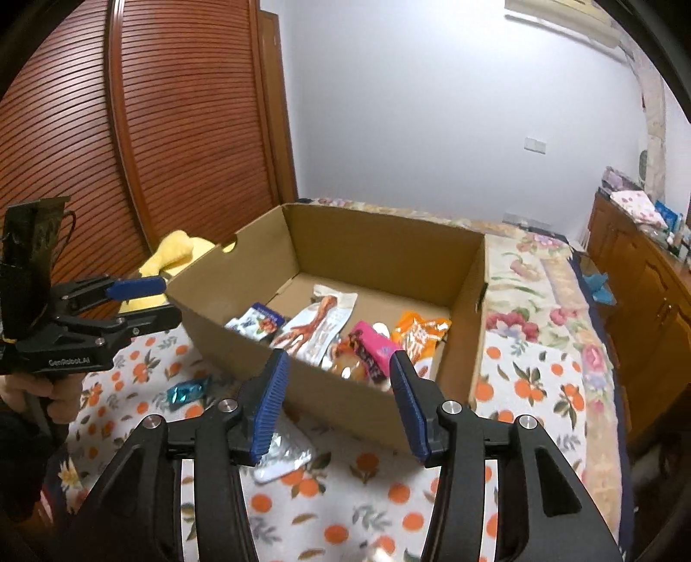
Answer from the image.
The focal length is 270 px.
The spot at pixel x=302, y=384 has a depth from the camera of 7.5 inches.
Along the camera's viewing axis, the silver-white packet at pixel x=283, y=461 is 8.0 inches out.
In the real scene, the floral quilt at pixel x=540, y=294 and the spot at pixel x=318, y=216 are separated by 32.6 inches, point to point.
